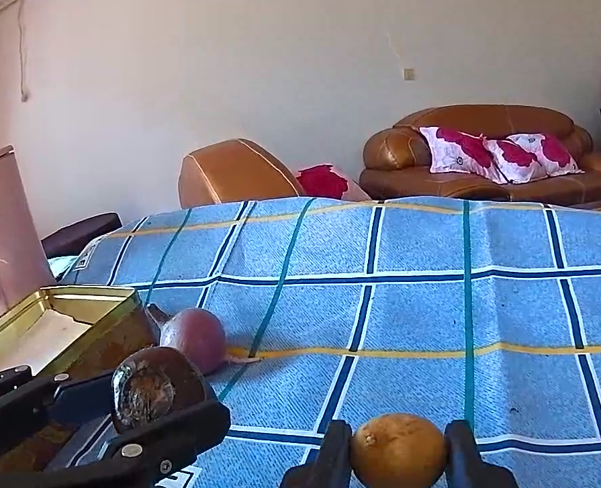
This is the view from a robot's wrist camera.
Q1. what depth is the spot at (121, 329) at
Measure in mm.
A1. approx. 302 mm

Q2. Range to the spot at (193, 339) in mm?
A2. approx. 267 mm

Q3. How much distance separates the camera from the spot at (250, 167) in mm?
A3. approx. 1410 mm

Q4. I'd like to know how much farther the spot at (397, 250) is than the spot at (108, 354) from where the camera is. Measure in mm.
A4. approx. 47 mm

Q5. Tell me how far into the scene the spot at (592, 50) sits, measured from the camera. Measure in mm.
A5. approx. 3042 mm

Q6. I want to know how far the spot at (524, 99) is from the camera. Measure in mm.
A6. approx. 2983 mm

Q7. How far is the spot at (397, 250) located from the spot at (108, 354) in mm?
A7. approx. 246 mm

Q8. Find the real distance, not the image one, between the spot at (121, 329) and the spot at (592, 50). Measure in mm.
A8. approx. 4512 mm

